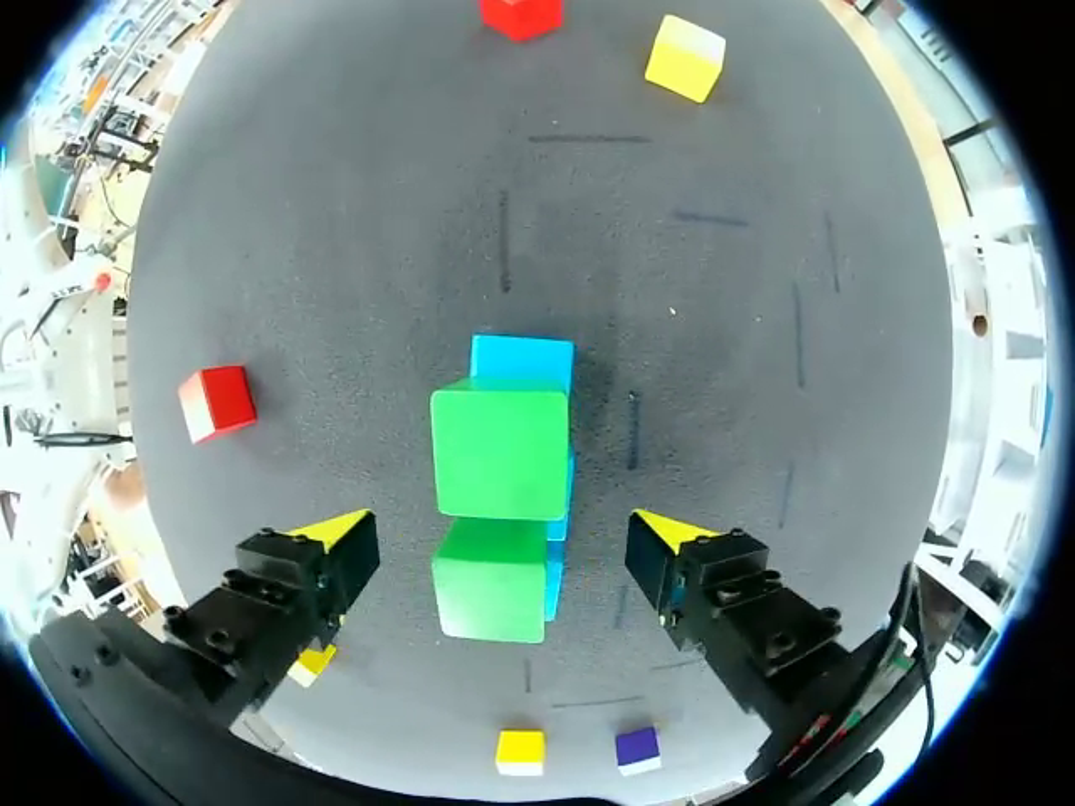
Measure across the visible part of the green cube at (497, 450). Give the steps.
Real size: about 2.9 cm
Edges: (434, 450), (568, 450)
Size in pixels = 568 - 434 = 134 px
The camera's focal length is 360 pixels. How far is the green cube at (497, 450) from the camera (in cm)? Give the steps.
Depth = focal length * real size / size in pixels = 360 * 2.9 / 134 = 7.8 cm
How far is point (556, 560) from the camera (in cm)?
11.1
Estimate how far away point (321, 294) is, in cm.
13.6
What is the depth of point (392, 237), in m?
0.13
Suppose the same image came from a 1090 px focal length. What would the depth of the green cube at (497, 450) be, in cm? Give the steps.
Depth = focal length * real size / size in pixels = 1090 * 2.9 / 134 = 23.6 cm
